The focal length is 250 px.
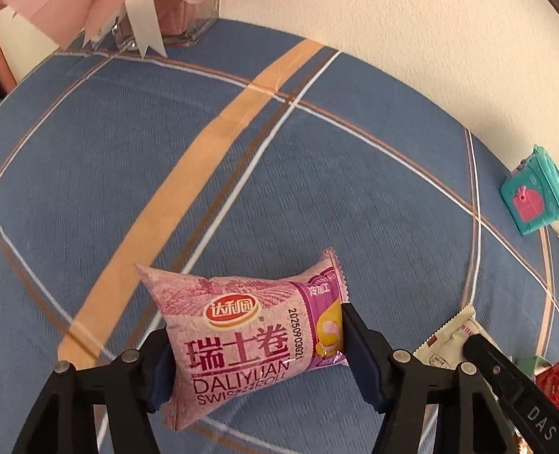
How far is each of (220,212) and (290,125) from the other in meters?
0.09

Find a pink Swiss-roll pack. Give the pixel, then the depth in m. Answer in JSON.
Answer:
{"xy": [240, 329], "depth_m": 0.079}

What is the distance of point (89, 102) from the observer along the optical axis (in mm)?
168

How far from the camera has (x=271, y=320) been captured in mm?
85

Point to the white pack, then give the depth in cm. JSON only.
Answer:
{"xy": [448, 341], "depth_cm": 14.0}

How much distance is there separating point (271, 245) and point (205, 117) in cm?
11.3

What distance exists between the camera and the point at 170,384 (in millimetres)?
70

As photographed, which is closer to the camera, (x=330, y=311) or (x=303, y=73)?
(x=330, y=311)

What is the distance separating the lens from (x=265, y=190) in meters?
0.16

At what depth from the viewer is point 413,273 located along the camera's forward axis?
15.4 centimetres

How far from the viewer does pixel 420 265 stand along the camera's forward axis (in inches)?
6.20

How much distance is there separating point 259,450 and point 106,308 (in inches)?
4.78

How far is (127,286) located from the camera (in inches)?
4.75

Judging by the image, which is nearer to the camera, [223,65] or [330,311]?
[330,311]

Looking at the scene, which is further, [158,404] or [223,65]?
[223,65]

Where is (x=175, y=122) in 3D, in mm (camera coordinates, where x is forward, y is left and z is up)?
(169, 78, 82)

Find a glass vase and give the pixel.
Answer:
[182,16]

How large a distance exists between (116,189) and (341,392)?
0.630 feet

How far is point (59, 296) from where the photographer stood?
10.7 cm

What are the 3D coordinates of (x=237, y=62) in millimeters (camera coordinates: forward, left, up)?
(211, 39, 169)
